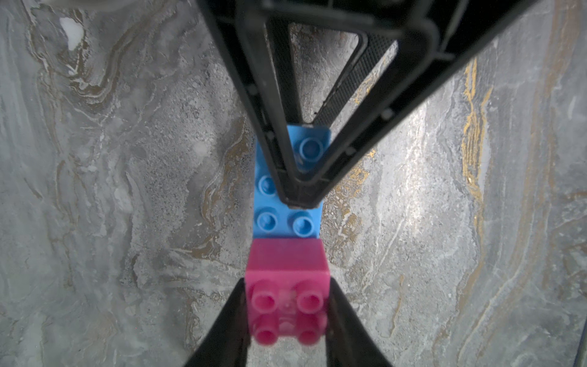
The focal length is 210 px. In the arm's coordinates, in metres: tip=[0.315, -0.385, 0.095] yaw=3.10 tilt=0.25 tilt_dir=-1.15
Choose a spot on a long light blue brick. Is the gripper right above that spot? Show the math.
Long light blue brick: at (287, 218)
Spot straight below the gripper: (289, 290)
Offset right in the image ≈ -0.001 m
Offset up in the image ≈ 0.031 m
Image right, in the arm's axes = (cos(yaw), sin(yaw)) = (cos(3.10), sin(3.10)) = (-0.999, 0.042)
Image up, in the arm's axes = (-sin(yaw), cos(yaw)) = (-0.042, -0.999)
Move = offset right · image right + offset up · image up = -0.001 · (-0.999, 0.042) + 0.031 · (-0.042, -0.999) = (0.000, -0.031) m
Target = tip + move = (0.315, -0.385) + (0.000, -0.031) = (0.315, -0.416) m
Length of the move = √(0.000² + (-0.031)²) = 0.031 m
Lined up (within 0.02 m)? 0.031 ≥ 0.02, so no
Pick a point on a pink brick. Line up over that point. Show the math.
Pink brick: at (287, 304)
Spot straight below the gripper: (289, 290)
Offset right in the image ≈ 0.001 m
Offset up in the image ≈ 0.006 m (measured in the arm's xy plane; from this camera angle, the point appears below the landing spot)
Image right, in the arm's axes = (cos(yaw), sin(yaw)) = (cos(3.10), sin(3.10)) = (-0.999, 0.042)
Image up, in the arm's axes = (-sin(yaw), cos(yaw)) = (-0.042, -0.999)
Move = offset right · image right + offset up · image up = 0.001 · (-0.999, 0.042) + 0.006 · (-0.042, -0.999) = (-0.001, -0.006) m
Target = tip + move = (0.315, -0.385) + (-0.001, -0.006) = (0.314, -0.391) m
Length of the move = √((-0.001)² + (-0.006)²) = 0.006 m
Already lined up (within 0.02 m)? 0.006 < 0.02, so yes
